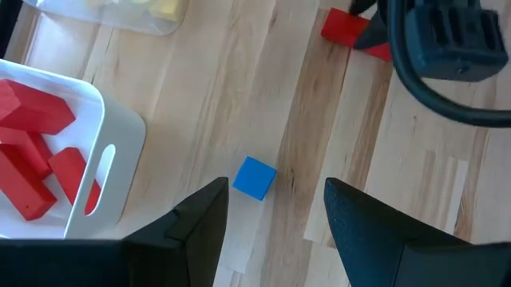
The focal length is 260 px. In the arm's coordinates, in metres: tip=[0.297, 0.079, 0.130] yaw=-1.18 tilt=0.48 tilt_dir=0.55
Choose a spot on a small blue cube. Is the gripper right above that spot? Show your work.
Small blue cube: at (256, 174)
Where the gripper would land: (280, 183)
Gap right in the picture ≈ -0.020 m
Gap up in the picture ≈ 0.008 m
Picture right, in the arm's axes = (cos(yaw), sin(yaw)) = (cos(-1.18), sin(-1.18)) = (0.381, -0.925)
Picture up, in the arm's axes = (-sin(yaw), cos(yaw)) = (0.925, 0.381)
Move = gap right × picture right + gap up × picture up = -0.020 × (0.381, -0.925) + 0.008 × (0.925, 0.381) = (0.000, 0.022) m
New position = tip + move = (0.297, 0.079) + (0.000, 0.022) = (0.297, 0.101) m
Distance to move = √(0.000² + 0.022²) = 0.022 m
Lined up (within 0.02 m)? 0.022 ≥ 0.02, so no
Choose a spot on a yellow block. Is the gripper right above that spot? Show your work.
Yellow block: at (171, 14)
Where the gripper would land: (280, 183)
Gap right in the picture ≈ -0.109 m
Gap up in the picture ≈ 0.171 m
Picture right, in the arm's axes = (cos(yaw), sin(yaw)) = (cos(-1.18), sin(-1.18)) = (0.381, -0.925)
Picture up, in the arm's axes = (-sin(yaw), cos(yaw)) = (0.925, 0.381)
Move = gap right × picture right + gap up × picture up = -0.109 × (0.381, -0.925) + 0.171 × (0.925, 0.381) = (0.117, 0.166) m
New position = tip + move = (0.297, 0.079) + (0.117, 0.166) = (0.414, 0.245) m
Distance to move = √(0.117² + 0.166²) = 0.203 m
Lined up (within 0.02 m)? 0.203 ≥ 0.02, so no
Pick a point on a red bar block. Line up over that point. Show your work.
Red bar block: at (36, 112)
Where the gripper would land: (280, 183)
Gap right in the picture ≈ -0.213 m
Gap up in the picture ≈ 0.063 m
Picture right, in the arm's axes = (cos(yaw), sin(yaw)) = (cos(-1.18), sin(-1.18)) = (0.381, -0.925)
Picture up, in the arm's axes = (-sin(yaw), cos(yaw)) = (0.925, 0.381)
Move = gap right × picture right + gap up × picture up = -0.213 × (0.381, -0.925) + 0.063 × (0.925, 0.381) = (-0.023, 0.221) m
New position = tip + move = (0.297, 0.079) + (-0.023, 0.221) = (0.274, 0.300) m
Distance to move = √((-0.023)² + 0.221²) = 0.222 m
Lined up before moving (within 0.02 m)? 0.222 ≥ 0.02, so no
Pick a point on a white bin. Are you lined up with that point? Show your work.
White bin: at (105, 132)
Where the gripper would land: (280, 183)
Gap right in the picture ≈ -0.129 m
Gap up in the picture ≈ 0.039 m
Picture right, in the arm's axes = (cos(yaw), sin(yaw)) = (cos(-1.18), sin(-1.18)) = (0.381, -0.925)
Picture up, in the arm's axes = (-sin(yaw), cos(yaw)) = (0.925, 0.381)
Move = gap right × picture right + gap up × picture up = -0.129 × (0.381, -0.925) + 0.039 × (0.925, 0.381) = (-0.013, 0.134) m
New position = tip + move = (0.297, 0.079) + (-0.013, 0.134) = (0.284, 0.213) m
Distance to move = √((-0.013)² + 0.134²) = 0.135 m
Lined up (within 0.02 m)? 0.135 ≥ 0.02, so no
